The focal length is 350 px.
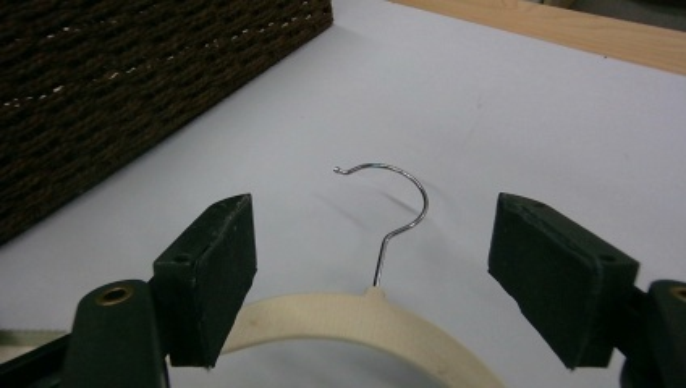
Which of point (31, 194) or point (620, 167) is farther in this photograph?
point (31, 194)

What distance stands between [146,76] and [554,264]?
0.268 metres

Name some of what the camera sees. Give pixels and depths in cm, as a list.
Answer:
- hook (426, 201): 21.0 cm

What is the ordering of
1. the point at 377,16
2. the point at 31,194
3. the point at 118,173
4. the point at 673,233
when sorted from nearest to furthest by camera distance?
the point at 673,233
the point at 31,194
the point at 118,173
the point at 377,16

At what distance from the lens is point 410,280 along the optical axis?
0.599 feet

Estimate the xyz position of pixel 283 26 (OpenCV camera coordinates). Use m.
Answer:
(-0.051, -0.146, 0.306)

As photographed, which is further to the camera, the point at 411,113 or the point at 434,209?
the point at 411,113

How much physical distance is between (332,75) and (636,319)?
0.275 meters

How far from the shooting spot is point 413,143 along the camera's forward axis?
0.241 meters

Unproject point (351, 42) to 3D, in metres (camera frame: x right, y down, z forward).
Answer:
(0.009, -0.140, 0.327)

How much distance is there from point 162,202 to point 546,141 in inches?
10.15

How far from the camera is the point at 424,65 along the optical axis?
291mm

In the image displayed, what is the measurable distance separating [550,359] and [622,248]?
72 mm

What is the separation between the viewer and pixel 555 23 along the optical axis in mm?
330

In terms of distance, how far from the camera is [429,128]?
0.807 feet

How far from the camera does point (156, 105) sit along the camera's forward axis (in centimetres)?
25.8

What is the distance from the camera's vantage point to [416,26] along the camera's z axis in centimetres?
32.8

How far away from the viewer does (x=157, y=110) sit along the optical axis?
0.859 feet
